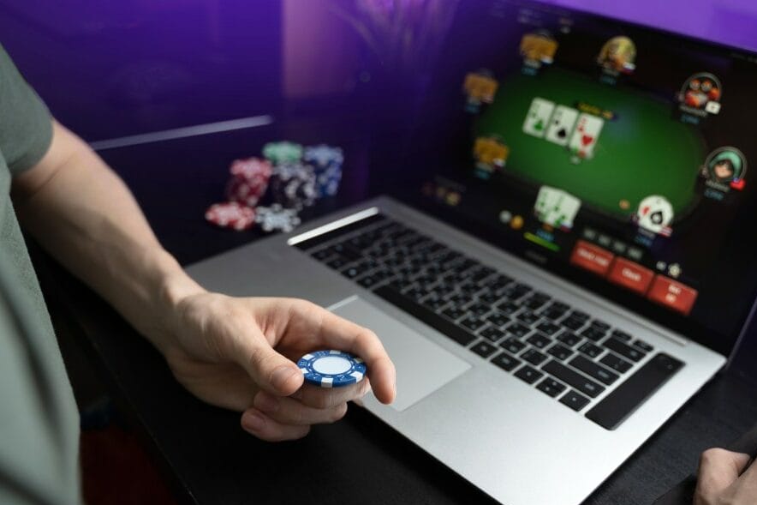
For point (449,346) and the blue poker chip near (331,369), how much farther from the camera is the first in centimeters? Roughly is fine.

11 centimetres.

what depth is the laptop keyboard at
Use centimeters. Roughly is fine.

72 centimetres.

Along the viewing direction, how far away is point (237,192) in centimeters? Roughly is fine.

87 centimetres.

Give me the depth of the keyboard key near (426,315). Use centimeters. Roughly is fine.

72 centimetres.

I'm trying to figure out if point (474,199) or point (668,119) is closer to the camera. Which?

Point (668,119).

